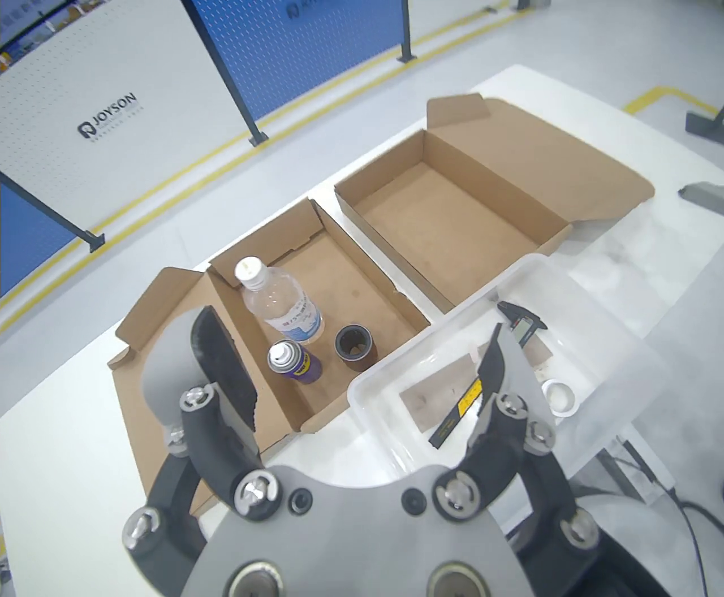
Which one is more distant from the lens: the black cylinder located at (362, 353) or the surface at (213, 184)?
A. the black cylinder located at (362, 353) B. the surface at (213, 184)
B.

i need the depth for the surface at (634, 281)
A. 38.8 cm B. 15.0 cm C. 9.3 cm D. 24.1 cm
A.

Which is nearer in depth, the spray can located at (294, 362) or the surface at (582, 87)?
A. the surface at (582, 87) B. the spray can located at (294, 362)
B.

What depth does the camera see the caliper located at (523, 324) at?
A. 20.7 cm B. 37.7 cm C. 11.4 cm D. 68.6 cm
B.

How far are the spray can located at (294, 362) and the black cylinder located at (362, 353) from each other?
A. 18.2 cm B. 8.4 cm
B.

